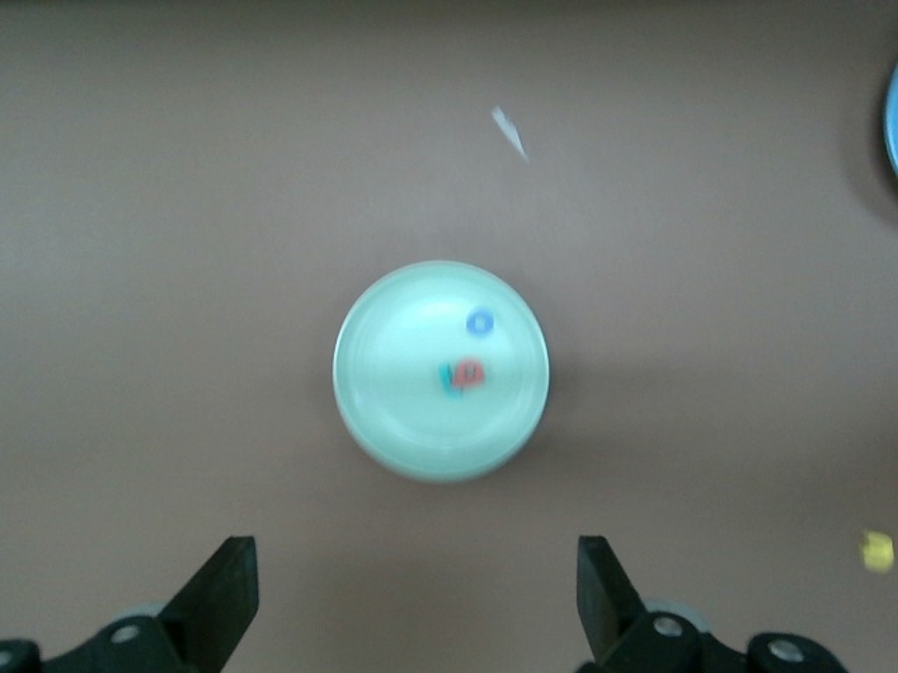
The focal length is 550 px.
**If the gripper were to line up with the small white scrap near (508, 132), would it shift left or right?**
right

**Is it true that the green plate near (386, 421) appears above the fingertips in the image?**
Yes.

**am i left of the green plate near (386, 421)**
No.

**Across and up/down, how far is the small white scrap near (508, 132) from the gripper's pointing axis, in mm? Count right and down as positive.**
(60, -224)

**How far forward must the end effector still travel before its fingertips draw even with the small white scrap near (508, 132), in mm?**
350

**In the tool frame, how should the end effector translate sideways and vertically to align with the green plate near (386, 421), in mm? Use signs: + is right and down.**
(-54, 44)

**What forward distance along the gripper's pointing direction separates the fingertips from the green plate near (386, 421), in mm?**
353

